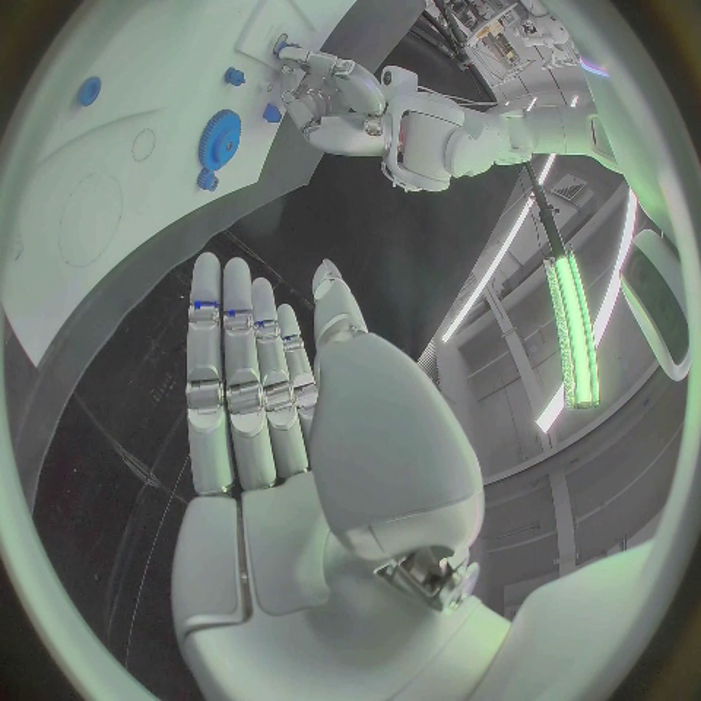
Roughly how much farther back than pixel (241, 168) is pixel (449, 227)? 32 in
Distance of pixel (475, 354) from the lens? 96 in
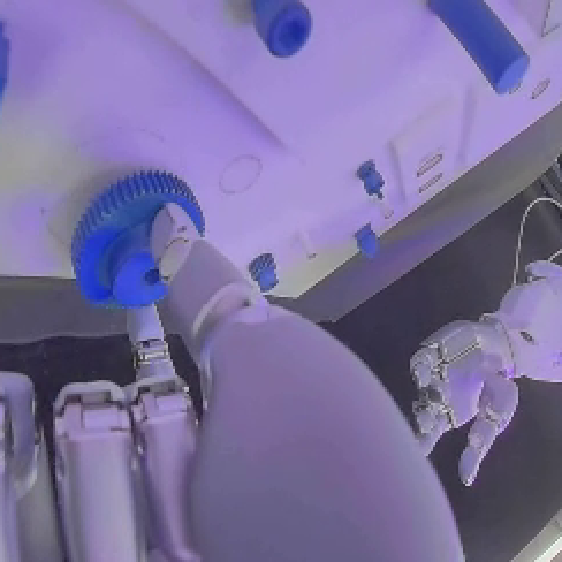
Distance of pixel (247, 160) from the lens? 6 in
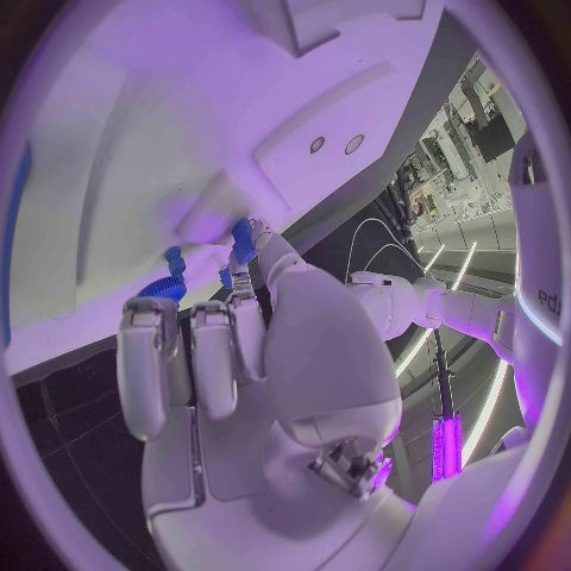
Distance of pixel (292, 139) from the lens? 3 in
